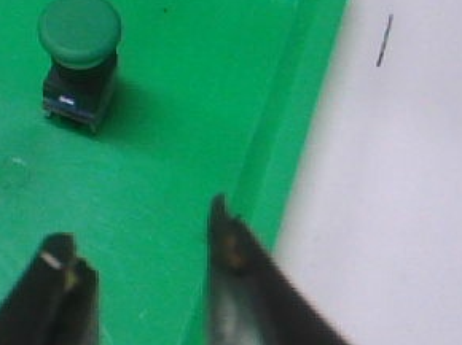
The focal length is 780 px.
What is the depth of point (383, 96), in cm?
43.0
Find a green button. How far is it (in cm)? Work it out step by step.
Position in the image: (80, 24)
Endpoints: (39, 31), (120, 31)
Span in the image = 120 − 39 = 81 px
True span ≈ 3.6 cm
Distance from the camera = focal length × true span ÷ span in the image = 780 × 3.6 ÷ 81 = 34.7 cm
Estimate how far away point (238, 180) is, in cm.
39.8
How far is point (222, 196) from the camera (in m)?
0.385
